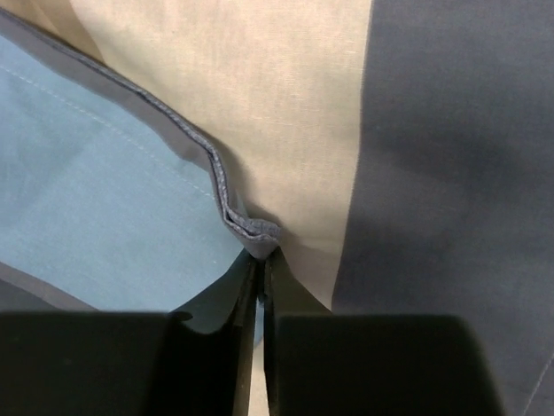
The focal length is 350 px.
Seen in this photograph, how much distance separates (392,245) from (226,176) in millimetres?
68

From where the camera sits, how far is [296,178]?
0.439ft

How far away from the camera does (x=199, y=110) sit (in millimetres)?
138

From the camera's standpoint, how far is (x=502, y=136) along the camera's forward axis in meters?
0.108

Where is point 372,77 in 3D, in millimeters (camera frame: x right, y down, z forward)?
(32, -44, 116)

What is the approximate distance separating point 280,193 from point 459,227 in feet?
0.216

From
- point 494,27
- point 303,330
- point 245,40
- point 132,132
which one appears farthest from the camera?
point 132,132

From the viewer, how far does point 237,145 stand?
137 millimetres

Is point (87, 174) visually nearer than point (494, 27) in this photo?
No

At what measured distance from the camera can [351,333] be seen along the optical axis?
32 millimetres

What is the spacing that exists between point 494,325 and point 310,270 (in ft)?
0.231

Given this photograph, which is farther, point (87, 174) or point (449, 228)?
point (87, 174)

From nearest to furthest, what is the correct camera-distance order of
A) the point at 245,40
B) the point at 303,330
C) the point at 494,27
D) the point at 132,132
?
the point at 303,330, the point at 494,27, the point at 245,40, the point at 132,132

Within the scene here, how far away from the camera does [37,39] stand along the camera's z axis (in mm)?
138

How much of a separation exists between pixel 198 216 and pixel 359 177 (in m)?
0.071

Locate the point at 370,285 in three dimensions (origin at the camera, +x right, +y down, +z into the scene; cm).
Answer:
(3.7, 3.0, 13.6)

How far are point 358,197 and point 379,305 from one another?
4.5 cm

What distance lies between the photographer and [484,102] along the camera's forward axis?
0.108 m

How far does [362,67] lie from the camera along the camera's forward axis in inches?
4.59

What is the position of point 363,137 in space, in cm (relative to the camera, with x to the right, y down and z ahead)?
(3.1, -2.5, 12.2)

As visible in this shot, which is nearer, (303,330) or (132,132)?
(303,330)

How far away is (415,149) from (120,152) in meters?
0.120

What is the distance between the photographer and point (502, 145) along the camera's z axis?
0.357 ft
